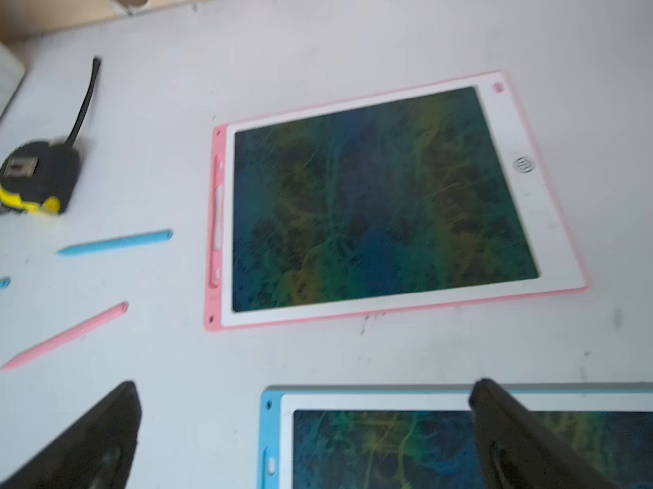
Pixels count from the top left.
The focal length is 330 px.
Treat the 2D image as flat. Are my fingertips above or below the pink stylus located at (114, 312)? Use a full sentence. In the 2D image, the fingertips are below the pink stylus located at (114, 312).
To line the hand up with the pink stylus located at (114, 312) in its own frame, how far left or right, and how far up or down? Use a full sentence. The sideways and vertical offset from the gripper's axis to the pink stylus located at (114, 312) is 16.3 cm to the left and 11.4 cm down.
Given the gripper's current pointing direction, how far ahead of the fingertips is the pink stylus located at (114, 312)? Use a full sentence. The remaining forward travel before the fingers are even with the pink stylus located at (114, 312) is 16.1 cm.
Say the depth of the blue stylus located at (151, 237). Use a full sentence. From the lens, the blue stylus located at (151, 237) is about 31.2 cm away.
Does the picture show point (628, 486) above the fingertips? No.
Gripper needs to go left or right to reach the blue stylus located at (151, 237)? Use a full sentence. Relative to my fingers, the blue stylus located at (151, 237) is on my left.
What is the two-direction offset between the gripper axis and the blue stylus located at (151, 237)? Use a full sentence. In the gripper's own frame, pointing the fingers straight at the blue stylus located at (151, 237) calls for a shift of 14.0 cm to the left and 7.0 cm down.
